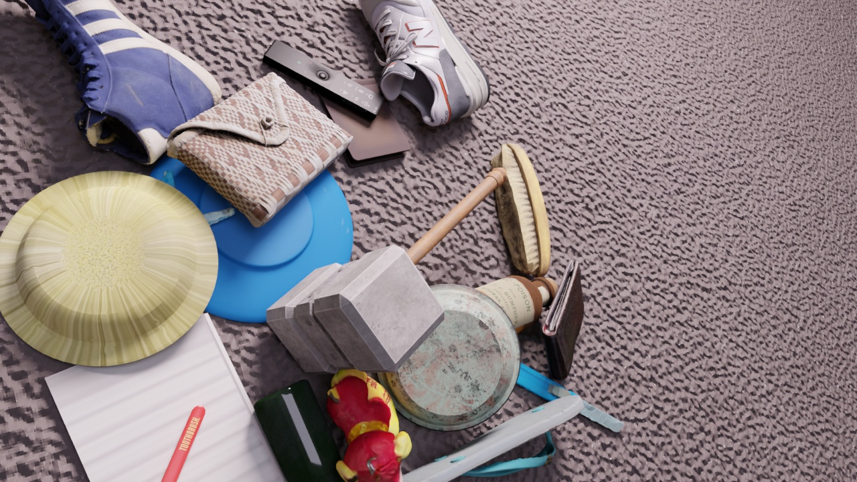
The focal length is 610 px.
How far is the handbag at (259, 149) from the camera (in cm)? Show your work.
Opposite edges: (200, 113), (297, 194)
Real size across the view ≈ 13.4 cm
Size in pixels = √((297 - 200)² + (194 - 113)²) = 126 px
Depth = focal length × real size / size in pixels = 610 × 13.4 / 126 = 64.9 cm
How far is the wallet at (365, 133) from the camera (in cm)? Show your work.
Opposite edges: (354, 80), (388, 159)
Real size across the view ≈ 10.8 cm
Size in pixels = √((388 - 354)² + (159 - 80)²) = 86 px
Depth = focal length × real size / size in pixels = 610 × 10.8 / 86 = 76.6 cm
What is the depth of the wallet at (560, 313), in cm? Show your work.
Opposite edges: (577, 261), (550, 376)
Real size across the view ≈ 14.6 cm
Size in pixels = √((577 - 550)² + (376 - 261)²) = 118 px
Depth = focal length × real size / size in pixels = 610 × 14.6 / 118 = 75.5 cm
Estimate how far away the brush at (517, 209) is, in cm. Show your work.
Opposite edges: (505, 143), (538, 276)
Real size across the view ≈ 18.1 cm
Size in pixels = √((538 - 505)² + (276 - 143)²) = 137 px
Depth = focal length × real size / size in pixels = 610 × 18.1 / 137 = 80.6 cm
